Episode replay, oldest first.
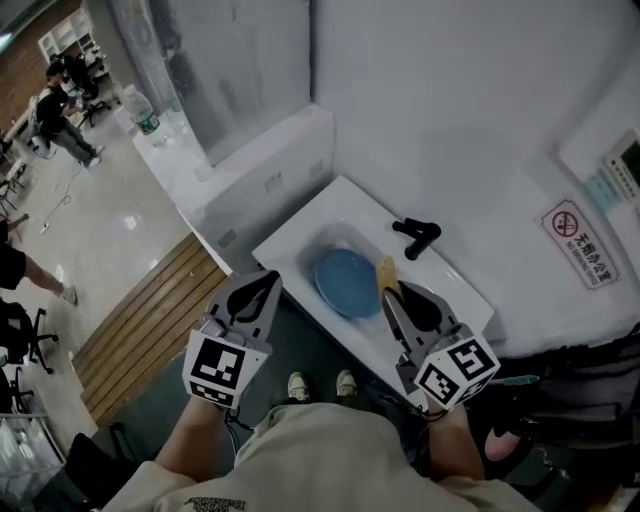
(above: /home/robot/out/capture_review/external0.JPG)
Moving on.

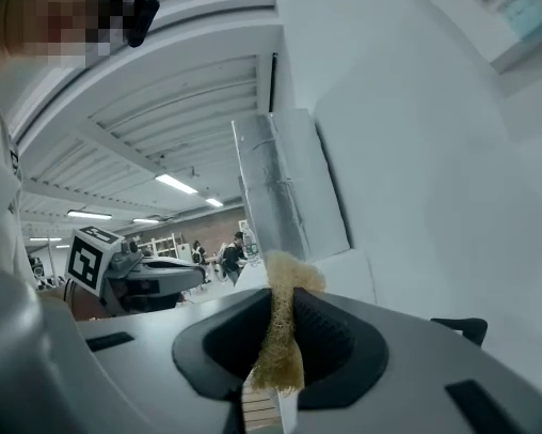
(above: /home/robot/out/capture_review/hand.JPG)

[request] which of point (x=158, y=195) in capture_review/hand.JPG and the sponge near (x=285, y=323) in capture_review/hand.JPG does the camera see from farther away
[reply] Point (x=158, y=195) in capture_review/hand.JPG
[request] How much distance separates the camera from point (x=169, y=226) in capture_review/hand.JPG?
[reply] 5.75 meters
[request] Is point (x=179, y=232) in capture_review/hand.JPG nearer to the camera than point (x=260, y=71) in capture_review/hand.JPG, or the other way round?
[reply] Point (x=260, y=71) in capture_review/hand.JPG
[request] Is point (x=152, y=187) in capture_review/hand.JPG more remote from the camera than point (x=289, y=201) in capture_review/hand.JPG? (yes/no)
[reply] Yes
